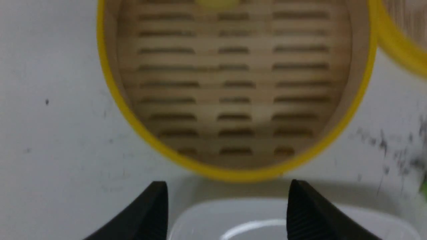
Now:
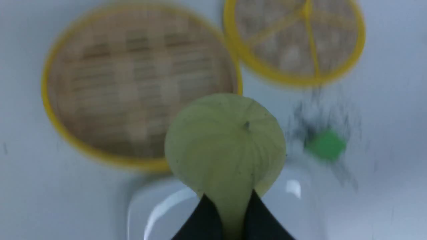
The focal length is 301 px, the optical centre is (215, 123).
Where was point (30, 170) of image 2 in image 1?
[67, 134]
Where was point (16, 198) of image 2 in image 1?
[47, 164]
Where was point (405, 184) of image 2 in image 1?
out of view
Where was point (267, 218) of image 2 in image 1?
on the gripper
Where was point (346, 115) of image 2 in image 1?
out of view
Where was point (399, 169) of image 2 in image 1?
out of view
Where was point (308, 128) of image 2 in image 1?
out of view
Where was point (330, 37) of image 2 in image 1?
out of view
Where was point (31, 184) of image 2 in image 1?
[66, 151]
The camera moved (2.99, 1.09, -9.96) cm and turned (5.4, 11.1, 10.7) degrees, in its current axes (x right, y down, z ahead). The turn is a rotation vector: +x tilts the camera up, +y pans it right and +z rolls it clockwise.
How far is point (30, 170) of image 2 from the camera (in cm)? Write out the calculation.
Match in image 1: (67, 134)
Lens distortion: small
Corrected for the turn = (67, 134) rotated by (-5.4, -11.1, -10.7) degrees = (-8, 203)
Parallax in x = -8 - 30 = -38 px
Pixels from centre = -8 - 215 = -223 px
Depth = (focal length · move right - pixels from centre · move ahead) / parallax = (301 · 2.99 - (-223) · (-9.96)) / (-38) = (899.99 - 2221.08) / (-38) = -1321.09 / (-38) = 34.8 cm
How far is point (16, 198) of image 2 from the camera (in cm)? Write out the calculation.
Match in image 1: (47, 164)
Lens distortion: small
Corrected for the turn = (47, 164) rotated by (-5.4, -11.1, -10.7) degrees = (-29, 243)
Parallax in x = -29 - 16 = -45 px
Pixels from centre = -29 - 215 = -244 px
Depth = (focal length · move right - pixels from centre · move ahead) / parallax = (301 · 2.99 - (-244) · (-9.96)) / (-45) = (899.99 - 2430.24) / (-45) = -1530.25 / (-45) = 34.0 cm
